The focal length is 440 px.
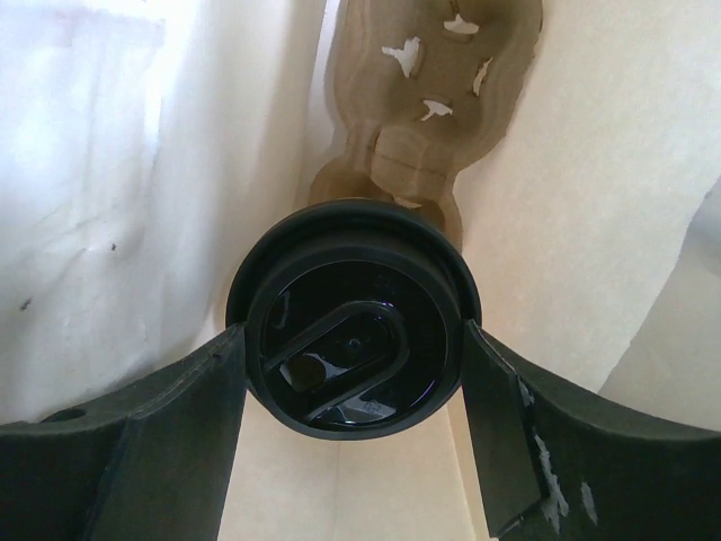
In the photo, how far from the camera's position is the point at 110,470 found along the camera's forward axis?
0.212 ft

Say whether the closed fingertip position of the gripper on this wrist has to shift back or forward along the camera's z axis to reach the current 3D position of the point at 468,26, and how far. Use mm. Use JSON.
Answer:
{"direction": "forward", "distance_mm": 134}

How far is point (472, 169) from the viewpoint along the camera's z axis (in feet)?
0.974

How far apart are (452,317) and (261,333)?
0.060 metres

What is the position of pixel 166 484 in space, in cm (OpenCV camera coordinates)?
(-3.7, 4.0, 8.3)

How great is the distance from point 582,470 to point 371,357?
86mm

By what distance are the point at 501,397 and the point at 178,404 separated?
0.072 m

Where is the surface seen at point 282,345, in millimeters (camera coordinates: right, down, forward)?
(-25, 23, 143)

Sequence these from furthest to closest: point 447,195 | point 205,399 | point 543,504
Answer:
point 447,195 > point 205,399 > point 543,504

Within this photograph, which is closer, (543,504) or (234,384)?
(543,504)

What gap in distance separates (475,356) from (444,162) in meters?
0.192

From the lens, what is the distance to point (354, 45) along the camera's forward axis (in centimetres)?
27.8

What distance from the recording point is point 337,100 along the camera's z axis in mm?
290

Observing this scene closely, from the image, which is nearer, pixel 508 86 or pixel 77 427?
pixel 77 427

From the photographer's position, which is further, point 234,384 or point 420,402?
point 420,402

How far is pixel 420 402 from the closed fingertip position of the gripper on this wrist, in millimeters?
33

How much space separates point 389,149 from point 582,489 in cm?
25.1

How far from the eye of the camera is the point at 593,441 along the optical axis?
64 mm

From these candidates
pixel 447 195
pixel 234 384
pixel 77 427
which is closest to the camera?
pixel 77 427

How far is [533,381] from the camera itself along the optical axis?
0.094 metres

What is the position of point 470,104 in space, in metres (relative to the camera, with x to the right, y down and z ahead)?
(0.072, -0.112, 0.289)

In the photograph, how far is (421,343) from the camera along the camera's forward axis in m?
0.144

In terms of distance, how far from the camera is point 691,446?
0.045 metres

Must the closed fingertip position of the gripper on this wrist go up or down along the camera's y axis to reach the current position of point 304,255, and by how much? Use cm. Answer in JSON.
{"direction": "up", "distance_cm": 2.5}

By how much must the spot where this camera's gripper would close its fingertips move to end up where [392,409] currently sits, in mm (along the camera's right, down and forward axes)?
(12, 27, 4)

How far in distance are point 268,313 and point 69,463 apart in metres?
0.084

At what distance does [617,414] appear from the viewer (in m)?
0.076
